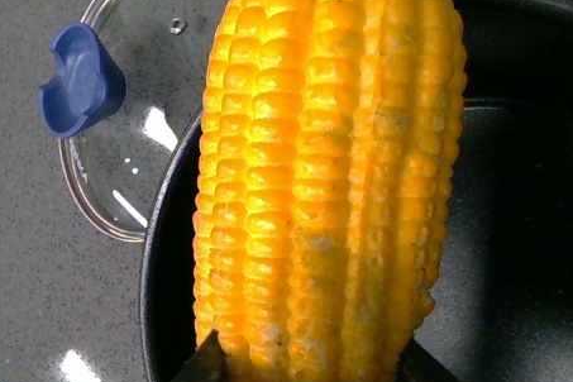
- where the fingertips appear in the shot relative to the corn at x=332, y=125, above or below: Below.
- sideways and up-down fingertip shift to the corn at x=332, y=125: 1 centimeter right and 4 centimeters up.
